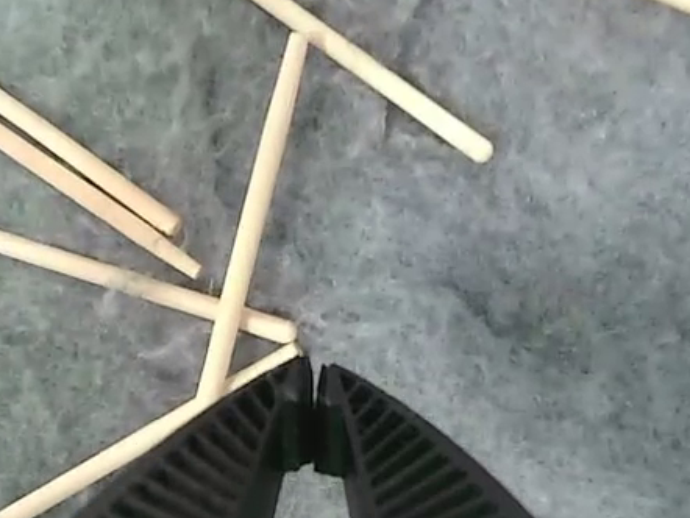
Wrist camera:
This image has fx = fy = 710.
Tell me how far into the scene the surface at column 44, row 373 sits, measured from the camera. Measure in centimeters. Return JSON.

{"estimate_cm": 18.8}

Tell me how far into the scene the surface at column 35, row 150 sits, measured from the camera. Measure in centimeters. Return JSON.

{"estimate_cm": 18.8}

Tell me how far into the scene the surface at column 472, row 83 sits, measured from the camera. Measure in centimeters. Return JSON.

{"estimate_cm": 17.1}

